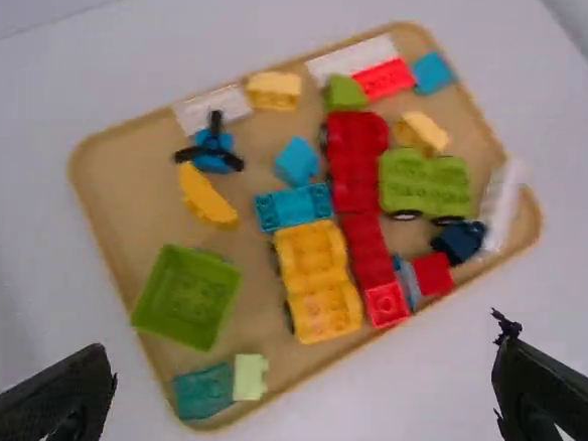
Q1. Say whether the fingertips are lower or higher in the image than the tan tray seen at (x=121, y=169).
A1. The fingertips are lower in the image.

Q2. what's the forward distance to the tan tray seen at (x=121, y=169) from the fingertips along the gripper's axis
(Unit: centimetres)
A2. 25.6 cm from the fingertips.

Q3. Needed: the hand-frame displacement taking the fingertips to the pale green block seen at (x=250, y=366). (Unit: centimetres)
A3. That's 3.8 cm to the left, 15.3 cm down and 14.2 cm forward.

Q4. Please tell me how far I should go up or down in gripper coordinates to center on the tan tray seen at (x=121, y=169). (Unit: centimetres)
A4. For the arm to point straight at the tan tray seen at (x=121, y=169), its up/down shift in gripper coordinates is 3.9 cm down.

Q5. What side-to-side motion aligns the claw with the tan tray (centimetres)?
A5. From here, 15.7 cm to the left.

